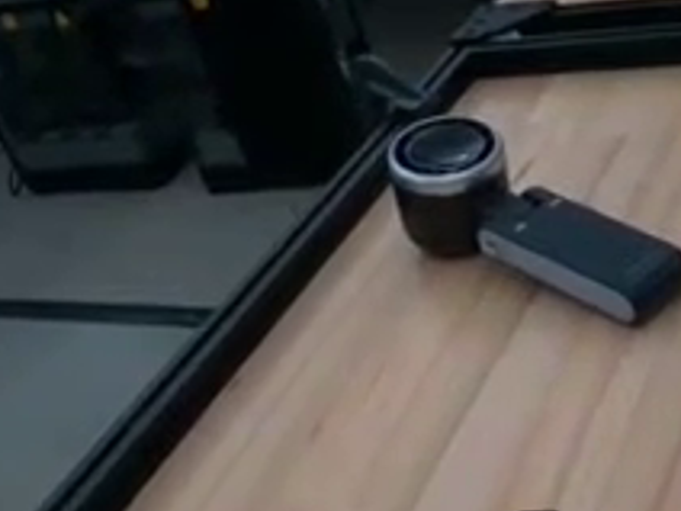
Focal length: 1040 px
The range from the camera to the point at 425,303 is 518 millimeters.
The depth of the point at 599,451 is 387 millimeters.
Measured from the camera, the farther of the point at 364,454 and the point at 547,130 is the point at 547,130.
